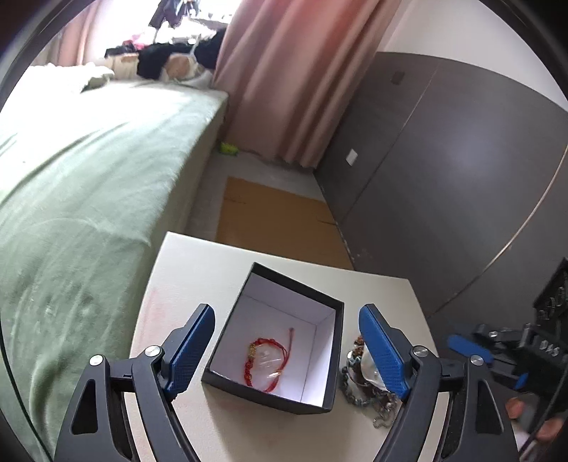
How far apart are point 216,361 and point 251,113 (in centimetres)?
148.2

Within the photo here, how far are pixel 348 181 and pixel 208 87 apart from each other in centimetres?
108.0

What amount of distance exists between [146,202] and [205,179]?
930 millimetres

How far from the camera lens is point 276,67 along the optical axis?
1.039 meters

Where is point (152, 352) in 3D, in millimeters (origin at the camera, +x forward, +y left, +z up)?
(67, 53, -42)

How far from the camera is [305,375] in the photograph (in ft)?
0.658

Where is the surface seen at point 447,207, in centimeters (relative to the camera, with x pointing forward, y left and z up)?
(61.5, -57.3, 13.7)

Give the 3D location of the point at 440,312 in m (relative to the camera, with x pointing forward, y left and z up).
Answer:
(0.578, -0.516, -0.221)

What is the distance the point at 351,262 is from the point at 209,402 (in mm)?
1031

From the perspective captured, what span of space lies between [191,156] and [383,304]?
1.729 feet

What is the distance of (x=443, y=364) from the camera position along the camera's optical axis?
0.207 feet

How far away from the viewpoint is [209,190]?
1.078 metres

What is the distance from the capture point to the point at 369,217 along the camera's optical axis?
1.023m

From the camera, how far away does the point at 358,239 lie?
1077mm

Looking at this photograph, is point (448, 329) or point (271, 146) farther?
point (271, 146)

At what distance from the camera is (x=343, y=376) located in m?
0.213

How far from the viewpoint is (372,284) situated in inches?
13.58

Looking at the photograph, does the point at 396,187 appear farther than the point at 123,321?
Yes

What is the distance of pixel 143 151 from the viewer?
0.371m

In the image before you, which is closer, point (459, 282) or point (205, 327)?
point (205, 327)

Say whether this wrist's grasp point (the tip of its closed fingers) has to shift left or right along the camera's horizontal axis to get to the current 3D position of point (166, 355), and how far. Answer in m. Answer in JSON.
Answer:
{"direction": "left", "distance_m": 0.046}

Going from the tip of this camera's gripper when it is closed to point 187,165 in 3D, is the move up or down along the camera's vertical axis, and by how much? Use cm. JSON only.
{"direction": "up", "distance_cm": 22.2}

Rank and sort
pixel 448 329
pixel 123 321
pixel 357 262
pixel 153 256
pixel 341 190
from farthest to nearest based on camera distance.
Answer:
pixel 341 190, pixel 357 262, pixel 448 329, pixel 153 256, pixel 123 321

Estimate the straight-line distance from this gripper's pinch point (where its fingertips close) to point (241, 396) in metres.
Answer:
0.108

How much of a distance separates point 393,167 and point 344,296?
0.852 m

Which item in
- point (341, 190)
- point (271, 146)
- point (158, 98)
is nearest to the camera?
point (158, 98)

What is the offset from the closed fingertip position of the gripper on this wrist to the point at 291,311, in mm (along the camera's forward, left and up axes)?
(113, -6, -40)
